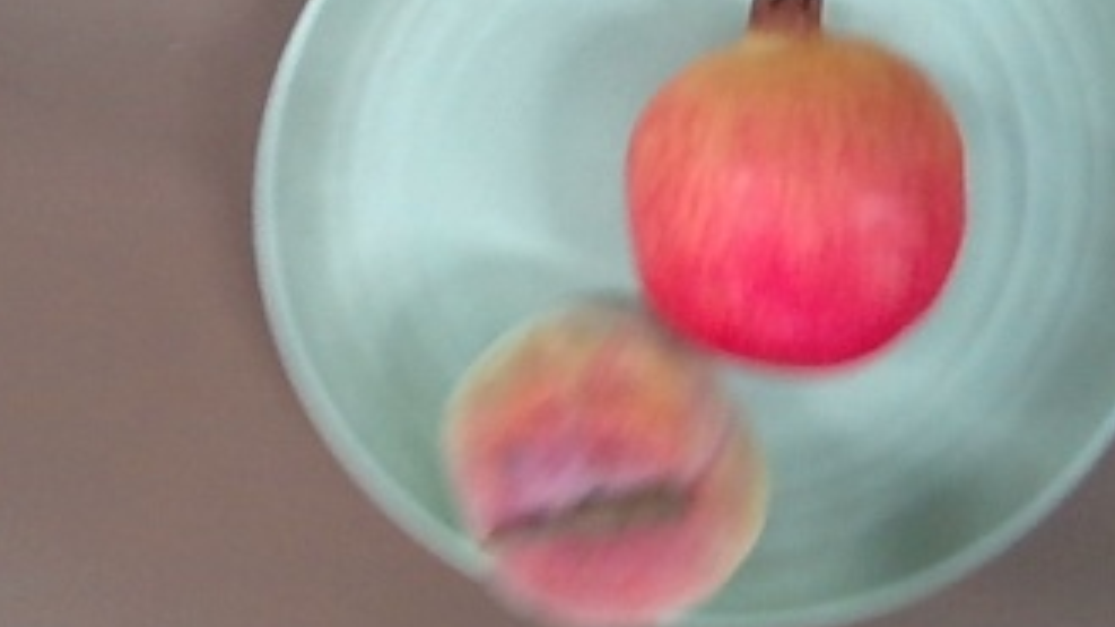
(1) From the camera's point of view, which is nearer: the mint green plate or the round fruit at column 791, row 171? Tell me briefly.
Solution: The round fruit, I think.
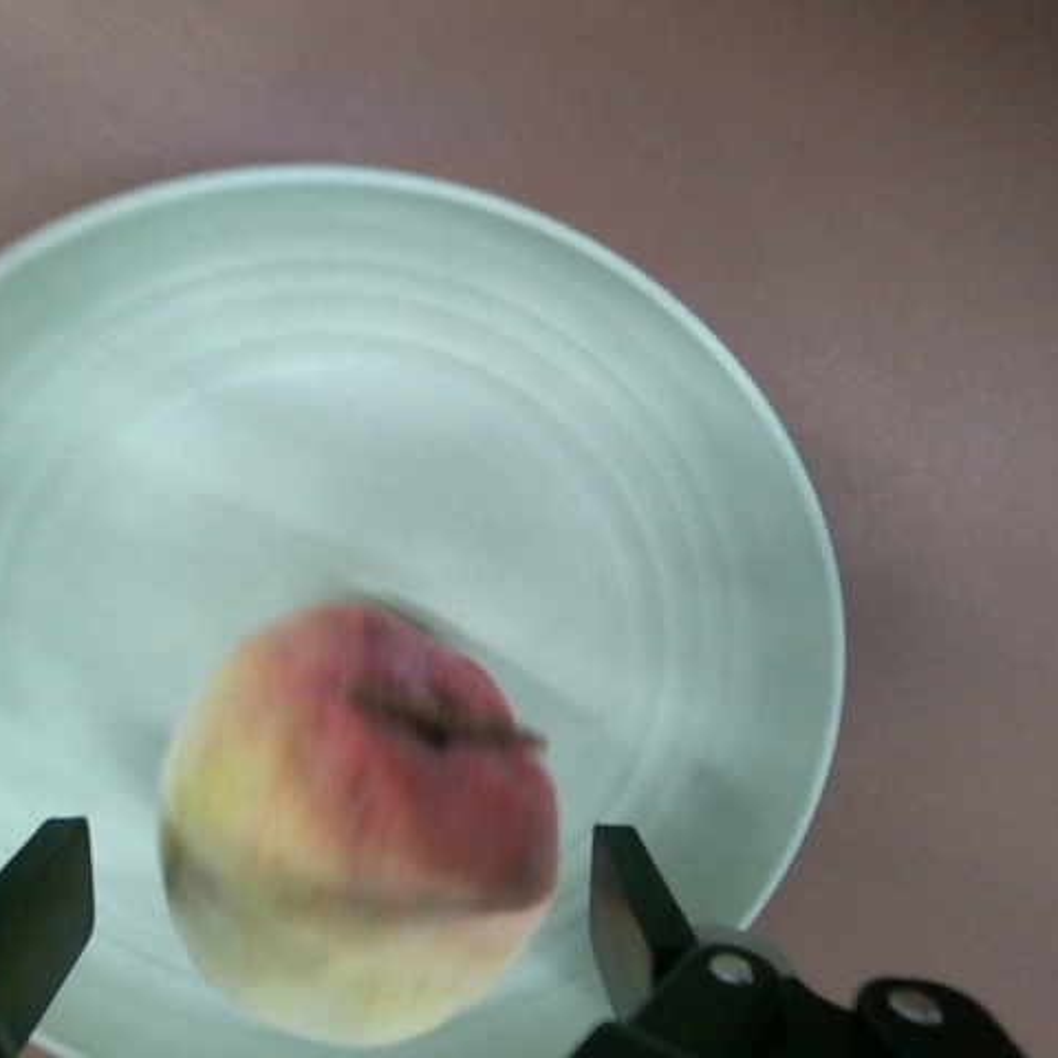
(2) From the camera's point of view, which is nearer: the peach or the mint green plate? Tell me briefly.
Solution: The peach, I think.
